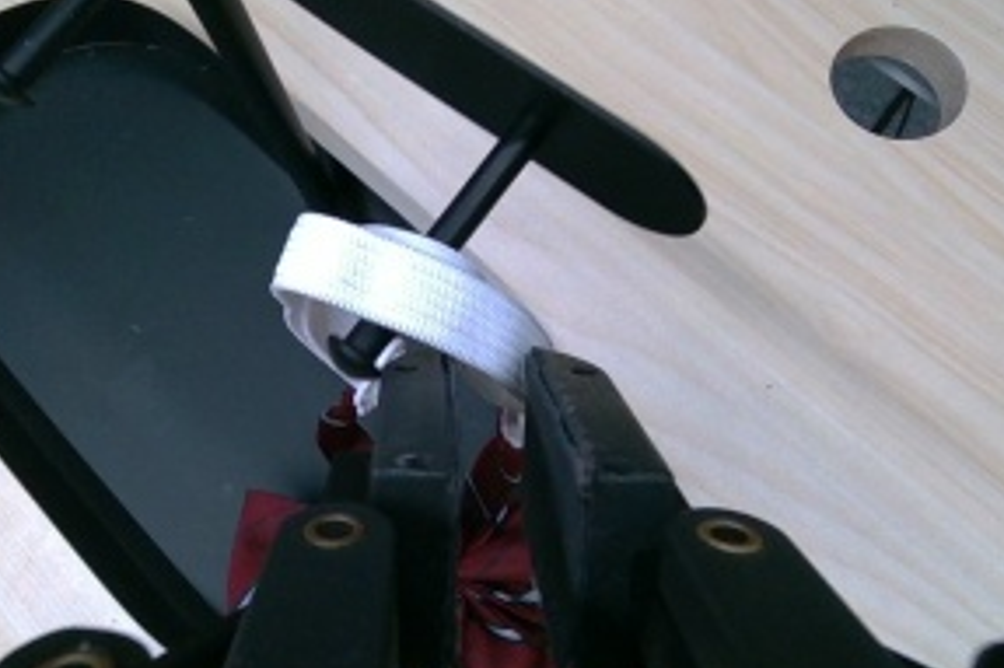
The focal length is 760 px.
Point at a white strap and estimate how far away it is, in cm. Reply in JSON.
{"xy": [372, 274], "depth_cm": 9.0}
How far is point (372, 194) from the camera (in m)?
0.28
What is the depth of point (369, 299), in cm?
9.0
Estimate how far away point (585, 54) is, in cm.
31.0
